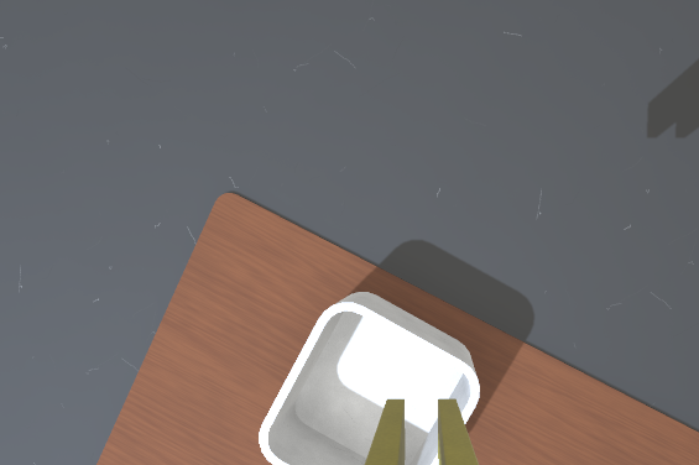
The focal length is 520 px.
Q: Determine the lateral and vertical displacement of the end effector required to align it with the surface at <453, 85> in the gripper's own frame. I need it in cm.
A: Right 2.1 centimeters, then up 16.1 centimeters.
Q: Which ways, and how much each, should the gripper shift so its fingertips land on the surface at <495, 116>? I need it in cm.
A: Right 5.0 centimeters, then up 14.0 centimeters, then forward 22.2 centimeters.
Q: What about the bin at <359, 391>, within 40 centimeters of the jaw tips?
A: Yep.
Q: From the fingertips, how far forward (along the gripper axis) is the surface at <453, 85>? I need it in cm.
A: About 22.3 centimeters.
